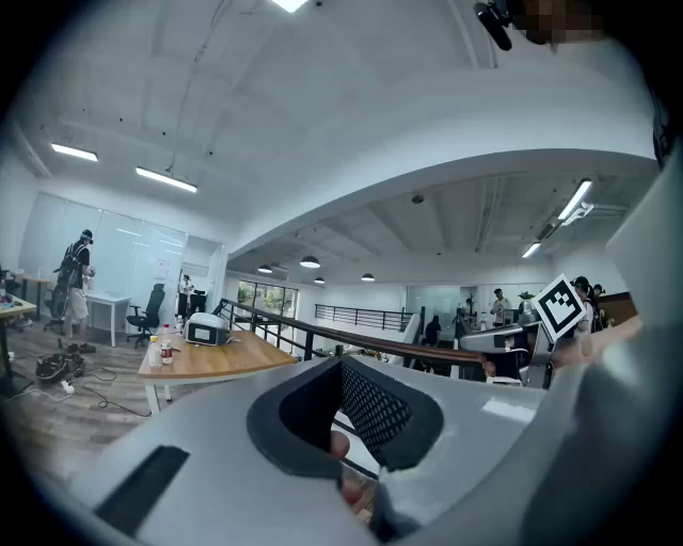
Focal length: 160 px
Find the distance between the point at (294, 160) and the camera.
Its depth is about 2.271 m.
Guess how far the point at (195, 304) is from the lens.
Close to 3.631 m.
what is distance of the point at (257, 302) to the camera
It's roughly 6.718 m from the lens.
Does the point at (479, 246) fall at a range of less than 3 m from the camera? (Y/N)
N.
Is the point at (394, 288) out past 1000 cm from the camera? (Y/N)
N.
